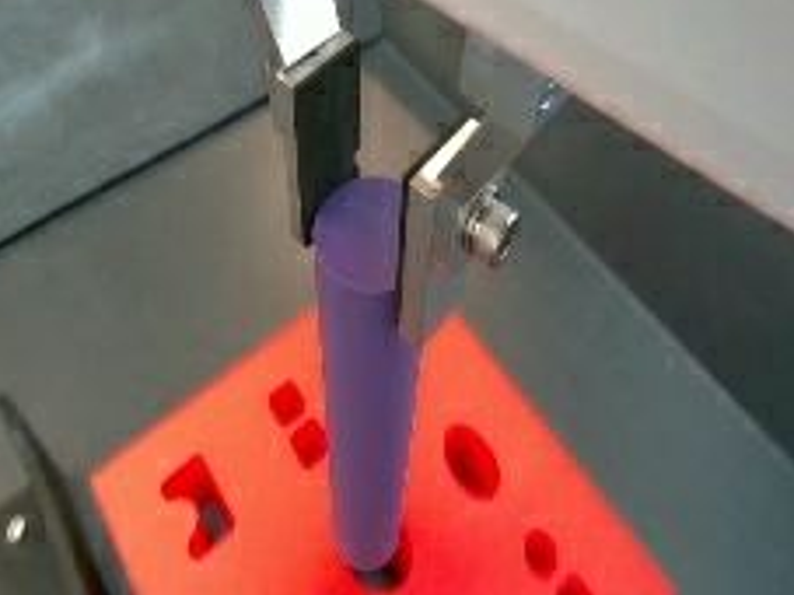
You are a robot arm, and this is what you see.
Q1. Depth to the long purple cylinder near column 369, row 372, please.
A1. roughly 16.3cm

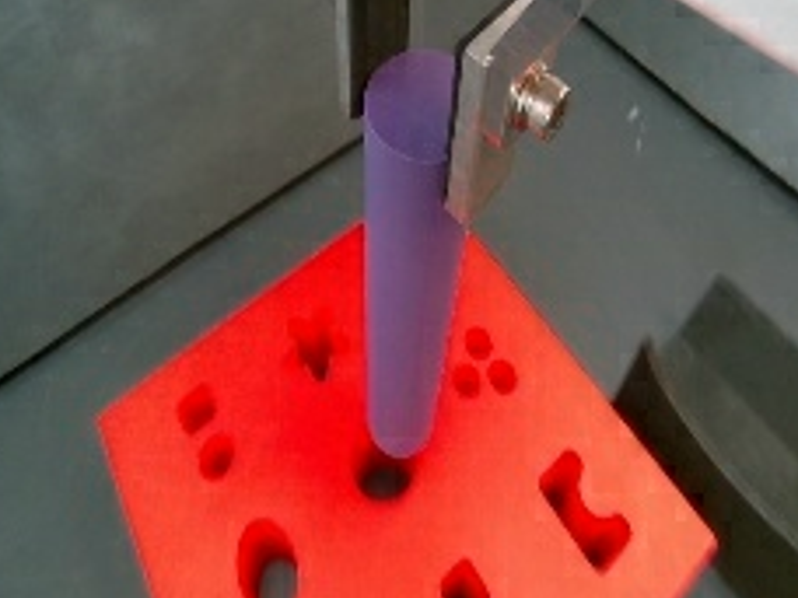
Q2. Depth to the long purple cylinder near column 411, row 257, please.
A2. roughly 15.9cm

